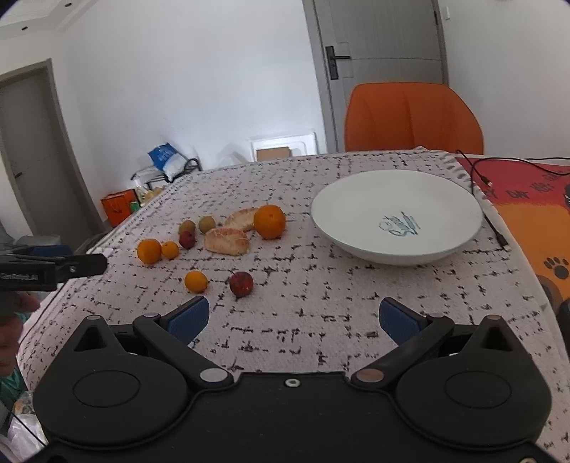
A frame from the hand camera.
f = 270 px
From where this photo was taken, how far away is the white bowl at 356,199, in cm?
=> Its depth is about 34.9 centimeters.
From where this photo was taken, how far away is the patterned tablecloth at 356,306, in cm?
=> Its depth is about 22.1 centimeters.
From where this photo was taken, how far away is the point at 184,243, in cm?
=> Its depth is about 34.3 centimeters.
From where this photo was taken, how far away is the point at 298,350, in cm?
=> Its depth is about 19.3 centimeters.
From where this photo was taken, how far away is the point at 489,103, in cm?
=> Its depth is about 88.0 centimeters.
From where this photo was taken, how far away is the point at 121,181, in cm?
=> Its depth is about 216.5 centimeters.
